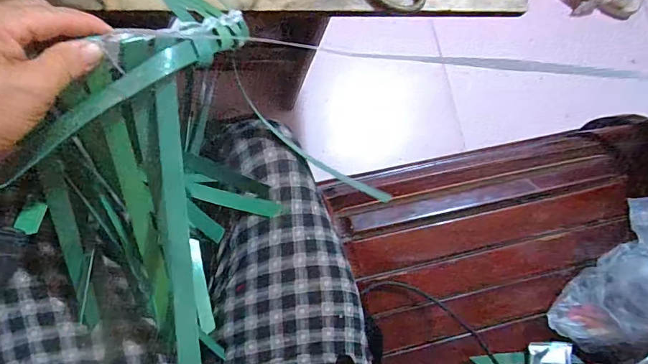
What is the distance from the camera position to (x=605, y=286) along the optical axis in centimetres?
60.3

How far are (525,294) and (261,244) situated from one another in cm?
39.8

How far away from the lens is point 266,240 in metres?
0.44

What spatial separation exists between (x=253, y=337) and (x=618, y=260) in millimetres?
504

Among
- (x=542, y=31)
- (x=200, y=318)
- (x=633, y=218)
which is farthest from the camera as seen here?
(x=542, y=31)

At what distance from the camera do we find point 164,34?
12.01 inches

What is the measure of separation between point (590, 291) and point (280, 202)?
1.482 ft

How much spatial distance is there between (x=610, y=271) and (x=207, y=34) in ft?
1.97

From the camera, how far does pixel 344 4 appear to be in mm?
488

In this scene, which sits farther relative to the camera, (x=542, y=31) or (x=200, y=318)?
(x=542, y=31)

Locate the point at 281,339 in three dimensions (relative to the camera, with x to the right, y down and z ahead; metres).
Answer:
(-0.044, 0.158, 0.422)

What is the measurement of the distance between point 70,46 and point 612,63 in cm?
135.8

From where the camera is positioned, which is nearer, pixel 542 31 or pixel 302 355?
pixel 302 355

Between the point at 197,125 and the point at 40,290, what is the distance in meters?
0.23

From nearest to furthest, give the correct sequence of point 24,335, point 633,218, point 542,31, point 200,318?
1. point 24,335
2. point 200,318
3. point 633,218
4. point 542,31

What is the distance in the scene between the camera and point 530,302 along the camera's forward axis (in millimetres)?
616

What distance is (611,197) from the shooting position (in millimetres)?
623

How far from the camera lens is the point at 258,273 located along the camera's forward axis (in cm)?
43.7

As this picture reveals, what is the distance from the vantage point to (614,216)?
2.062 ft

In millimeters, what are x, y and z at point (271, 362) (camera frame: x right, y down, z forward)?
(-54, 179, 417)

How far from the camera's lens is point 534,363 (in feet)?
1.95

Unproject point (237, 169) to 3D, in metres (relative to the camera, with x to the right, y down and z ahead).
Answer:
(-0.097, -0.013, 0.461)

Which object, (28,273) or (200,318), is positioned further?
(200,318)
